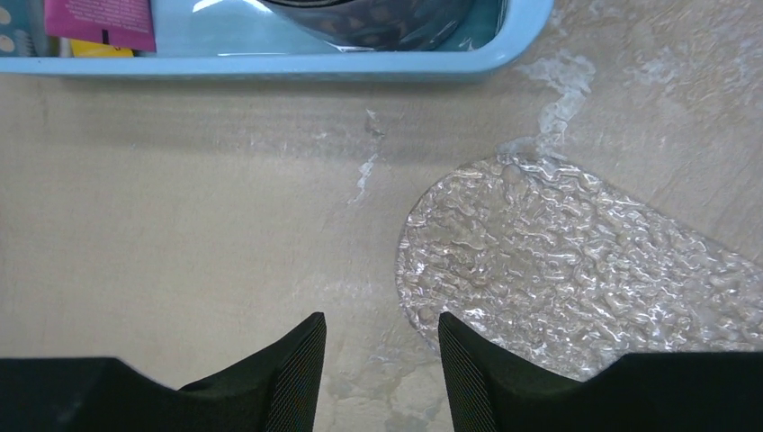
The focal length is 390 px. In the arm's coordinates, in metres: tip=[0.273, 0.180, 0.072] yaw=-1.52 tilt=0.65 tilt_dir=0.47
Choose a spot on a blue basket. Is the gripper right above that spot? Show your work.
Blue basket: pixel (411, 65)
Spot straight below the gripper: (418, 273)
Gap right in the picture ≈ 0.017 m
Gap up in the picture ≈ 0.083 m
Picture right, in the arm's axes = (cos(yaw), sin(yaw)) = (cos(-1.52), sin(-1.52)) = (0.051, -0.999)
Picture up, in the arm's axes = (-sin(yaw), cos(yaw)) = (0.999, 0.051)
Move = gap right * picture right + gap up * picture up = 0.017 * (0.051, -0.999) + 0.083 * (0.999, 0.051) = (0.084, -0.013) m
New position = tip + move = (0.273, 0.180) + (0.084, -0.013) = (0.357, 0.167) m
Distance to move = sqrt(0.084^2 + (-0.013)^2) = 0.085 m
Lined up (within 0.02 m)? 0.085 >= 0.02, so no
